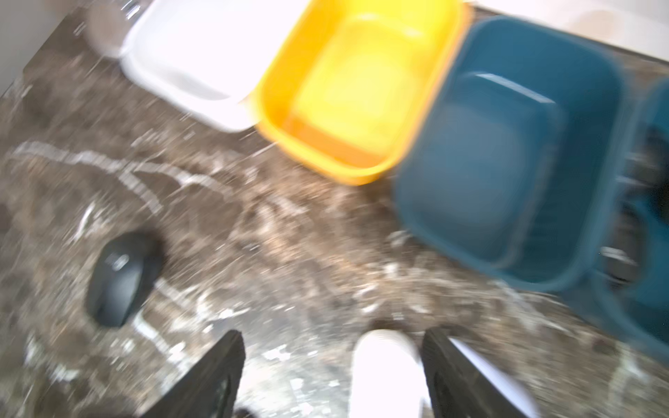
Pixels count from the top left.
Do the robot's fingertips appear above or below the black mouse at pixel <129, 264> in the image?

Below

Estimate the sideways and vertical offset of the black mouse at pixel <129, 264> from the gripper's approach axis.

Left by 21.0cm, then down by 6.7cm

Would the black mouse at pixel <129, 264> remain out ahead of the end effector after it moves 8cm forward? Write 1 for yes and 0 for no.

1

